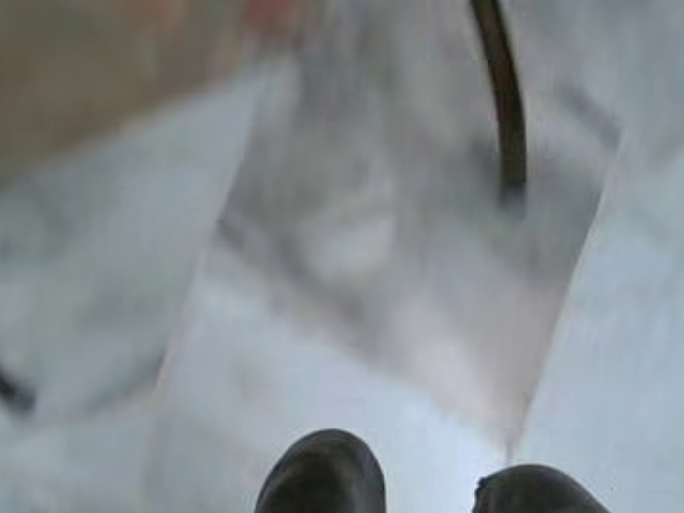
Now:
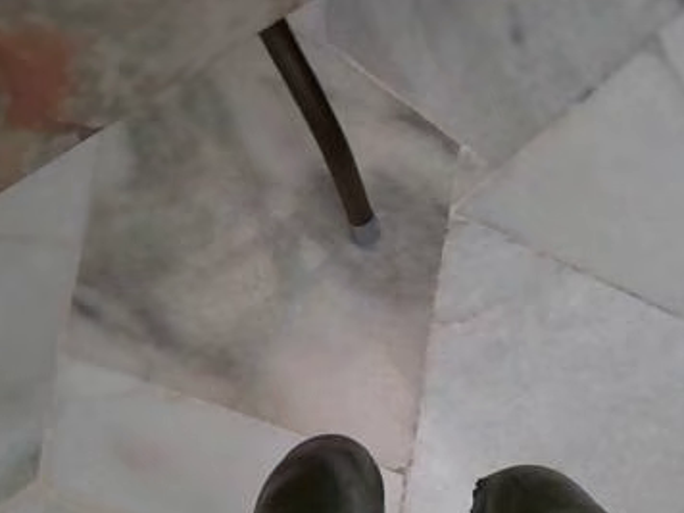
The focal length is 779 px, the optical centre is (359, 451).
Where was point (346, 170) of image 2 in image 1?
[515, 131]
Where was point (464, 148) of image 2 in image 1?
[625, 137]
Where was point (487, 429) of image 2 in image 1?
[600, 416]
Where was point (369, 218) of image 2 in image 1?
[523, 188]
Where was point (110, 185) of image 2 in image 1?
[273, 117]
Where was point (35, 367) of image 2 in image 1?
[172, 280]
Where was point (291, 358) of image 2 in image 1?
[419, 313]
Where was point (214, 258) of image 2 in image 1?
[361, 204]
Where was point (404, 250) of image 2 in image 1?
[548, 227]
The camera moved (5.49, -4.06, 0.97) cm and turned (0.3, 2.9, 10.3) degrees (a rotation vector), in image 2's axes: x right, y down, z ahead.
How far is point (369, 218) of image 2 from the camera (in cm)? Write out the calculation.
In image 1: (523, 188)
Lens distortion: small
Without the rotation = (523, 188) rotated by (-0.3, -2.9, -10.3) degrees = (434, 173)
Disparity in x = 434 − 369 = 65 px
Pixels from centre = 434 − 359 = 75 px
Depth = (focal length × move right − pixels from centre × move ahead) ÷ disparity = (779 × 5.49 − 75 × 0.97) ÷ 65 = (4276.71 − 72.75) ÷ 65 = 4203.96 ÷ 65 = 64.7 cm
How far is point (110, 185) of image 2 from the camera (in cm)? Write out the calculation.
In image 1: (273, 117)
Lens distortion: small
Without the rotation = (273, 117) rotated by (-0.3, -2.9, -10.3) degrees = (175, 143)
Disparity in x = 175 − 110 = 65 px
Pixels from centre = 175 − 359 = -184 px
Depth = (focal length × move right − pixels from centre × move ahead) ÷ disparity = (779 × 5.49 − (-184) × 0.97) ÷ 65 = (4276.71 − (-178.48)) ÷ 65 = 4455.19 ÷ 65 = 68.5 cm
